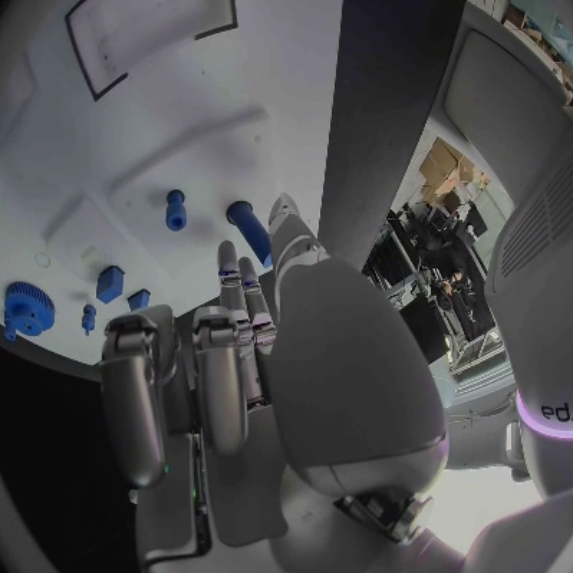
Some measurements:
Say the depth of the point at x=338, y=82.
Around 0.104 metres.
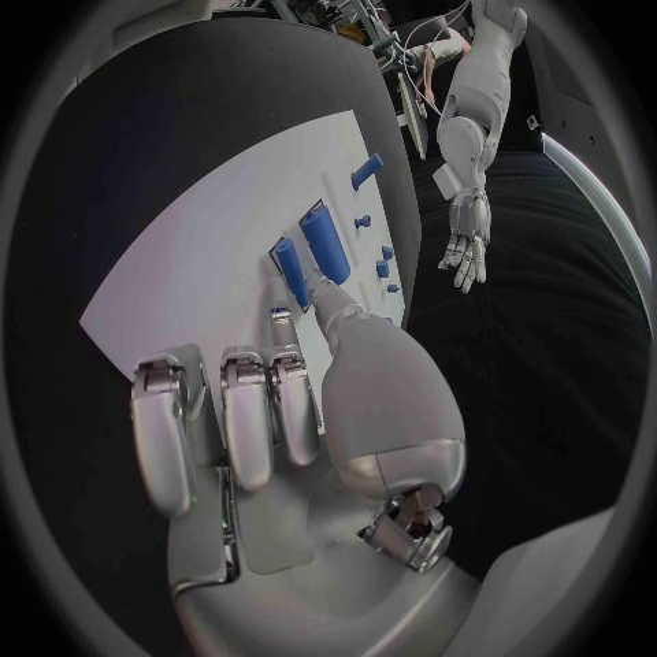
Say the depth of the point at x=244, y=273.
Around 0.127 metres.
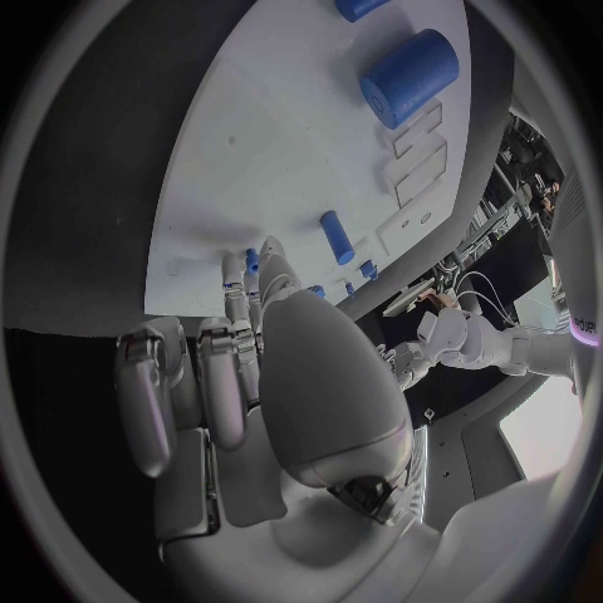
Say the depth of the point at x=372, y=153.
Around 0.114 metres.
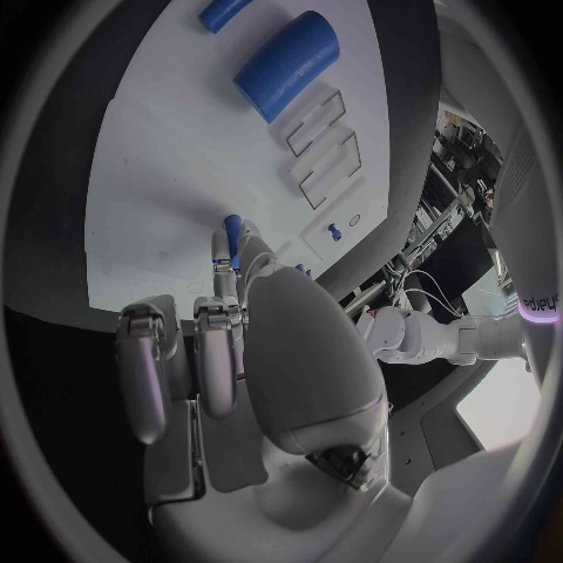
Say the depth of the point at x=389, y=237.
Around 0.404 metres.
